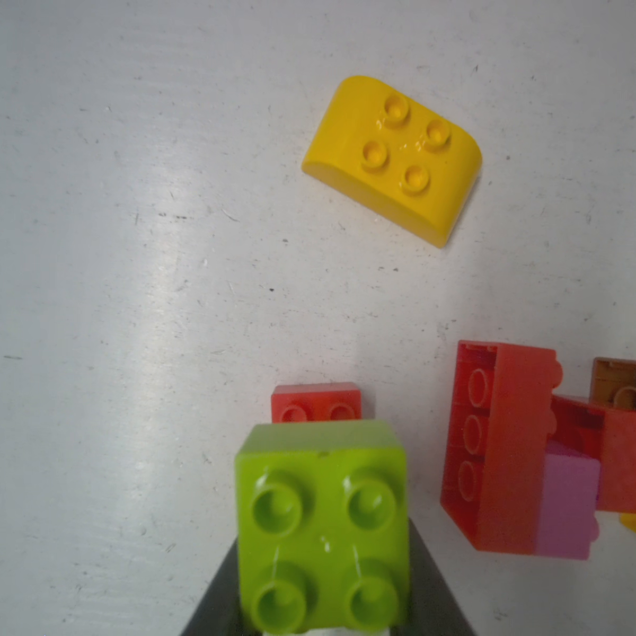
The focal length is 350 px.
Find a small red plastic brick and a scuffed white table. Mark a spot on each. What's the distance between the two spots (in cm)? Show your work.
Small red plastic brick: at (316, 402), depth ~ 12.2 cm
Scuffed white table: at (99, 330), depth ~ 13.8 cm
Difference across the image ~ 8.7 cm
Depth difference = 13.8 - 12.2 = 1.6 cm
Straight-line distance = sqrt(difference across the image**2 + depth difference**2) = sqrt(8.7**2 + 1.6**2) = 8.8 cm
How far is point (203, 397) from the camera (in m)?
0.140
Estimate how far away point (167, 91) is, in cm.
13.8
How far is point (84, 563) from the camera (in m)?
0.139
